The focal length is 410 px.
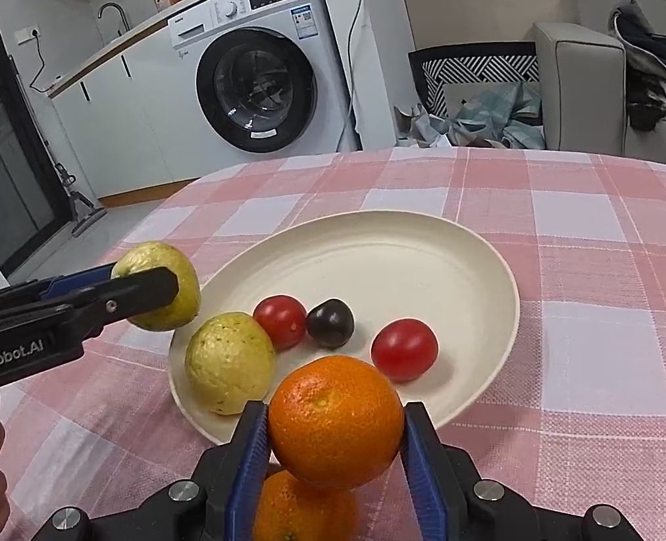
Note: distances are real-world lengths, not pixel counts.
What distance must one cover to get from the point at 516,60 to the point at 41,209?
8.448ft

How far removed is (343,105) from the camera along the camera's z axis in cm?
127.5

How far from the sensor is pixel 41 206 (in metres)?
1.946

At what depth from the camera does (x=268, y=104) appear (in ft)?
4.890

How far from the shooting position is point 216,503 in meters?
0.071

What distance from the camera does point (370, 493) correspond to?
0.152 meters

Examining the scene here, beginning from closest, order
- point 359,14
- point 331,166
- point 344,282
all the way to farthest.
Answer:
point 344,282
point 331,166
point 359,14

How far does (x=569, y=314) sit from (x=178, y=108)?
1755 mm

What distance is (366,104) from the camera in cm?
126.9

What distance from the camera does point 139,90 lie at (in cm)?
159.2

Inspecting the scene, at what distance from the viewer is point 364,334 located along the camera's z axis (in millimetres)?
226

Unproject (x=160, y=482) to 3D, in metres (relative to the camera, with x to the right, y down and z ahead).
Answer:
(-0.091, 0.108, 0.177)

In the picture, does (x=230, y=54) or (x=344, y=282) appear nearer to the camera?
(x=344, y=282)

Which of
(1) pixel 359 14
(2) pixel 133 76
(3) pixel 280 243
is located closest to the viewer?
(3) pixel 280 243

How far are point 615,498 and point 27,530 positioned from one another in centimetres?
31.6

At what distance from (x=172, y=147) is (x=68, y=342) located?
72.83 inches

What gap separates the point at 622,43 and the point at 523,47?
0.753m

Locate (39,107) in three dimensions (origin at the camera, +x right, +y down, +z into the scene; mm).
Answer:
(-1701, -1019, 1779)

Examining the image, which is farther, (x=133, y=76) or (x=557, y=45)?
(x=133, y=76)

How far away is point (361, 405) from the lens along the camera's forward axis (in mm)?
103

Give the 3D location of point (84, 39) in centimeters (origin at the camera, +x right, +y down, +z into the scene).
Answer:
(-152.8, -150.3, 187.6)

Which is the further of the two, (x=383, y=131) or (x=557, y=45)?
(x=383, y=131)
